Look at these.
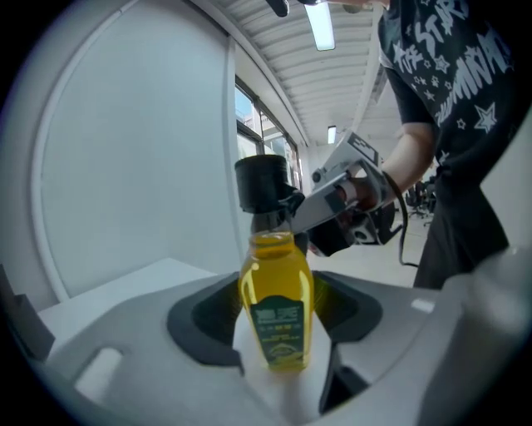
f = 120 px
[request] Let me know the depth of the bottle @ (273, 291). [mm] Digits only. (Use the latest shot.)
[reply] 80
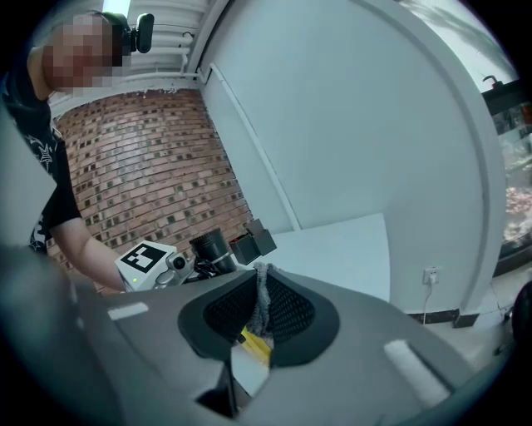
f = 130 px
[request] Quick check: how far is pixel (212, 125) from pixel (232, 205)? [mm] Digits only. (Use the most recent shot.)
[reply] 782
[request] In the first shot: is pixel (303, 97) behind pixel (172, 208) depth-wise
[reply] Yes
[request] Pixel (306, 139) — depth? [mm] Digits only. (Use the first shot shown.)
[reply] 3220
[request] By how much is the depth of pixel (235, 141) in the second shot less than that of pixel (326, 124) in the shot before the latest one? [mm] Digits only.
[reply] 1834
